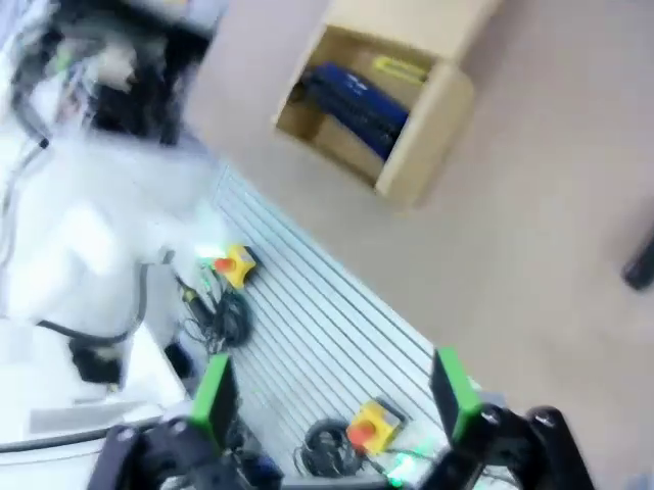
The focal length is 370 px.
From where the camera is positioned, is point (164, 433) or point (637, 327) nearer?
point (164, 433)

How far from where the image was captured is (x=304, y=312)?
80.5 centimetres

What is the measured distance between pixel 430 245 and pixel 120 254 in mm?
622

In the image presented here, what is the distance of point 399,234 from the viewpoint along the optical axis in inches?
20.04

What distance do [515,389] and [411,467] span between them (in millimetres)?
292

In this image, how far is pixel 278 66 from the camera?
0.678m

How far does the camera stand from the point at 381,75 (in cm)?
52.7

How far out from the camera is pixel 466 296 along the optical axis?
0.443 meters

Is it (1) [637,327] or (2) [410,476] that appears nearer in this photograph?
(1) [637,327]

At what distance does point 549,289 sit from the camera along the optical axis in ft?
1.233

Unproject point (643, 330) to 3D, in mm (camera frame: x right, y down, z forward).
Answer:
(350, 87, 297)

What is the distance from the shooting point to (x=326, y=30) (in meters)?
0.494

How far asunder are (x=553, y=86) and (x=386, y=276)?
13.58 inches

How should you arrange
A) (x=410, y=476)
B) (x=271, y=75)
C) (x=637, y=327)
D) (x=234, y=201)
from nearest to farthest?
1. (x=637, y=327)
2. (x=410, y=476)
3. (x=271, y=75)
4. (x=234, y=201)

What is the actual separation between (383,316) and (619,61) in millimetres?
569

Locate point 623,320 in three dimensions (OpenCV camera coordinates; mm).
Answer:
(330, 76, 314)

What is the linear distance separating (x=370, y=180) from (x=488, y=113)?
0.196m

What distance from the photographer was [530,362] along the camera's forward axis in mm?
384

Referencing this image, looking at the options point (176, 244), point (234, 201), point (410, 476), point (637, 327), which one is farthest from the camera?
point (234, 201)

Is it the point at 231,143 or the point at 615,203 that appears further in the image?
the point at 231,143

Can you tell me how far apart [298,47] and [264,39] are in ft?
0.421

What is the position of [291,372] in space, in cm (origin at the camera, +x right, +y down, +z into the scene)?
(-8.4, 27.8, 82.5)

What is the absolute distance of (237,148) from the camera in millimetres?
748
